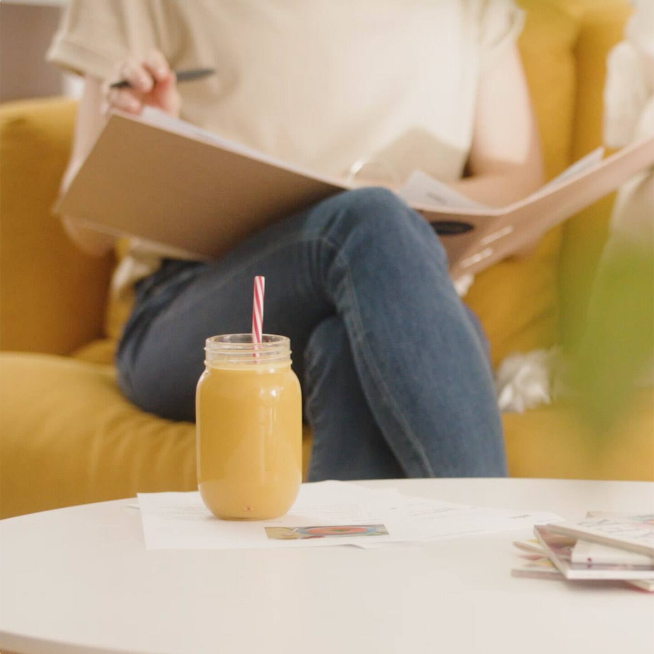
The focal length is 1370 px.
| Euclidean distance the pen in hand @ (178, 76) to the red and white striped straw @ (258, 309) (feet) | 2.7 |
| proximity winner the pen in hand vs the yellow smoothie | yellow smoothie |
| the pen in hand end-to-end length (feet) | 0.5 |
